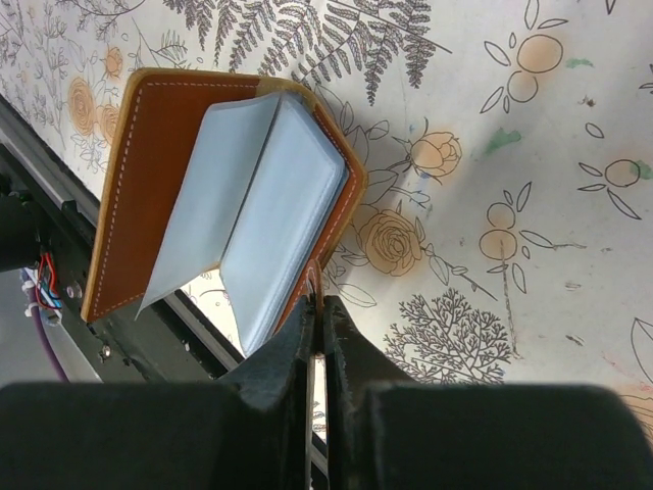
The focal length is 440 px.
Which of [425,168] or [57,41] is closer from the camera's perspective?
[425,168]

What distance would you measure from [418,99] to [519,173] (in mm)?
44

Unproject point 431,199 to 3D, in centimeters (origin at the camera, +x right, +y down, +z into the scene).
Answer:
(3.9, -1.7, 16.5)

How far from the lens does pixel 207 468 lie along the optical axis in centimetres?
2.9

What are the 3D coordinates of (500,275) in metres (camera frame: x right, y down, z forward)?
(0.061, 0.011, 0.154)

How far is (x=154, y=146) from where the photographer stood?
0.142 metres

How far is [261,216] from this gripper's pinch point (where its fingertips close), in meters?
0.048

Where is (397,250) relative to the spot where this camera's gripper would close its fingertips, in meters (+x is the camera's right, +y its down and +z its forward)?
(0.031, -0.018, 0.028)

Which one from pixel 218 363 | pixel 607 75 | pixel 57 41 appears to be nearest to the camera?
pixel 607 75

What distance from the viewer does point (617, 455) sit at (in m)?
0.030

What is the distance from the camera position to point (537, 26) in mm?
133

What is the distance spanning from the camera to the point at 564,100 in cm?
13.2

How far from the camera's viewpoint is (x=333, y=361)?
8.9 centimetres

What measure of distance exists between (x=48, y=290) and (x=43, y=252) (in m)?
0.044

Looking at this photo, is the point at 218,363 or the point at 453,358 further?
the point at 218,363

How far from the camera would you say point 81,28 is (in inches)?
11.27

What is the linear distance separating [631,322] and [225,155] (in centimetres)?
14.4

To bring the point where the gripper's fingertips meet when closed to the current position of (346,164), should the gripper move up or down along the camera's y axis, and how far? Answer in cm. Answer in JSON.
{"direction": "up", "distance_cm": 4.6}

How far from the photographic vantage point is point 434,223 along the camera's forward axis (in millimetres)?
166

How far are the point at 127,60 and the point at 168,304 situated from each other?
15.4cm

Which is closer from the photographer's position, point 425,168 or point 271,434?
point 271,434

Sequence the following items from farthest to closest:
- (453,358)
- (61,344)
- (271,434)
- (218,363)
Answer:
1. (61,344)
2. (218,363)
3. (453,358)
4. (271,434)

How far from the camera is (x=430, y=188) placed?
0.164 meters

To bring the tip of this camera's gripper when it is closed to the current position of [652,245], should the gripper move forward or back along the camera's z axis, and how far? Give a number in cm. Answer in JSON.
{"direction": "back", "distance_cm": 2.3}

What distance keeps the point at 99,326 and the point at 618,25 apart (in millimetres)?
374

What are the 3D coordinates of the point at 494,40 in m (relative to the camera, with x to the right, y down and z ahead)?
(0.053, -0.065, 0.140)

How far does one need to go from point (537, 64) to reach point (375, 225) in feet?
0.260
